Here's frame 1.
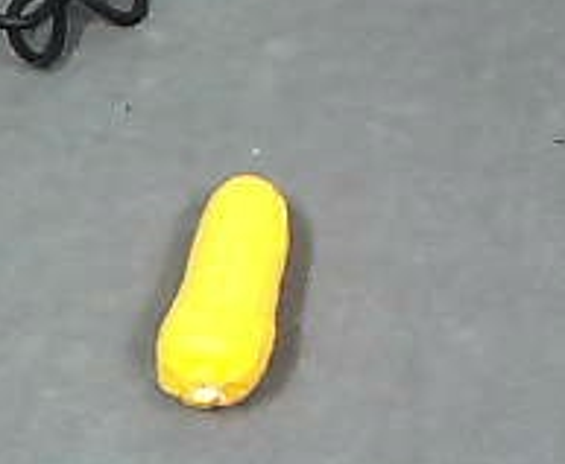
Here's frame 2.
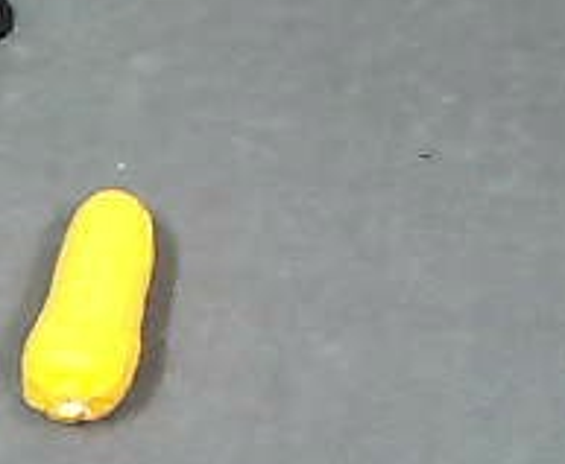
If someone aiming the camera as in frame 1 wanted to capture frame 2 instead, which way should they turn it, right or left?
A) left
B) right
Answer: B) right
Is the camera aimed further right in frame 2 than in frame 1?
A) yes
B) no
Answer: A) yes
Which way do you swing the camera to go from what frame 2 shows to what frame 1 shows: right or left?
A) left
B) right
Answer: A) left
